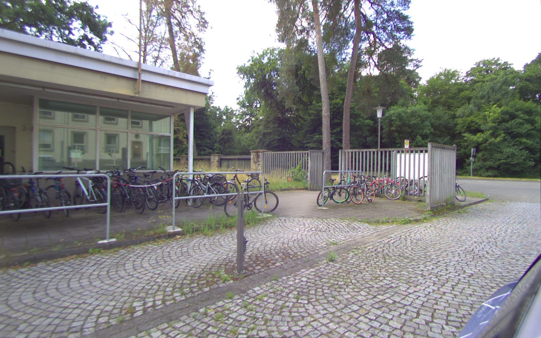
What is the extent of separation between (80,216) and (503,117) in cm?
5172

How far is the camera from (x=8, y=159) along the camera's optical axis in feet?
28.9

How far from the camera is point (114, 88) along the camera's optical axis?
7004 millimetres

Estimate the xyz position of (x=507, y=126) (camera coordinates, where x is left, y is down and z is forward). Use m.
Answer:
(-34.30, -5.44, 39.82)

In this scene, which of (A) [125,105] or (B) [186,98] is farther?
(A) [125,105]

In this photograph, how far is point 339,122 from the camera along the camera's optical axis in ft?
143

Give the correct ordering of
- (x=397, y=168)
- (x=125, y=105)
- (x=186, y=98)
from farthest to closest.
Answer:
(x=397, y=168) → (x=125, y=105) → (x=186, y=98)

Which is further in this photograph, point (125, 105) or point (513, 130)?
point (513, 130)

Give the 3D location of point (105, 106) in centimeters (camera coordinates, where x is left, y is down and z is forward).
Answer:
(525, -186, 909)

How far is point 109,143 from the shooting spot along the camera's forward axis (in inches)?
497

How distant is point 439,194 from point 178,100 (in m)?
8.94

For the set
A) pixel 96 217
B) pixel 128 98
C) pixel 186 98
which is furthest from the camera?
pixel 186 98

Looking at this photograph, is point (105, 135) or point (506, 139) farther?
point (506, 139)

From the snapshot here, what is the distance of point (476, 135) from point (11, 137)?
5110cm

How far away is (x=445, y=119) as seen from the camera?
152ft

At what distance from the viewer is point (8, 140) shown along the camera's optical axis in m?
8.78

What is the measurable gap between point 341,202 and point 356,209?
125 cm

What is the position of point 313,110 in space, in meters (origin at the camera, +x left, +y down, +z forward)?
(-6.67, -7.62, 40.30)

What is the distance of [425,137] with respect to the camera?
49.2 m

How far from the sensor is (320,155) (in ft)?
50.5

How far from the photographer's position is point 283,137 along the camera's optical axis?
46.4 m

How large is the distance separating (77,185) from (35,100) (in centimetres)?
251

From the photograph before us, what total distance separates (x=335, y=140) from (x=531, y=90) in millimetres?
49274
